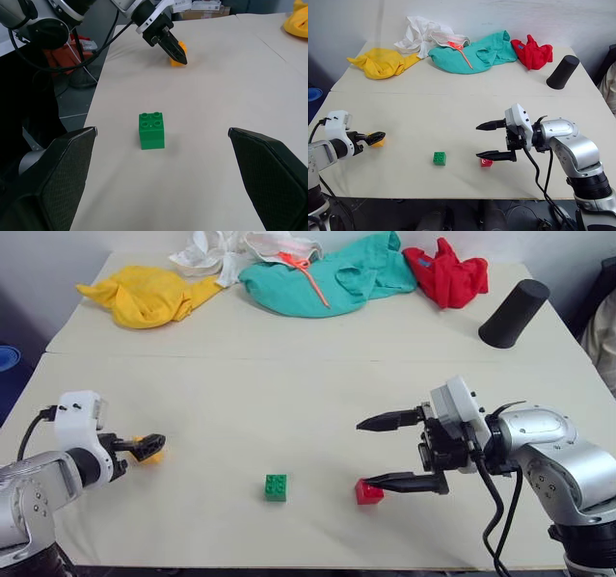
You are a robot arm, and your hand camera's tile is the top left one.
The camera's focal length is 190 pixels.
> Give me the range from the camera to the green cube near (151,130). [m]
About 0.220 metres.
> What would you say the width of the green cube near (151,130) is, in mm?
It measures about 28 millimetres.
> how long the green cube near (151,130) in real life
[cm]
4.5 centimetres end to end.
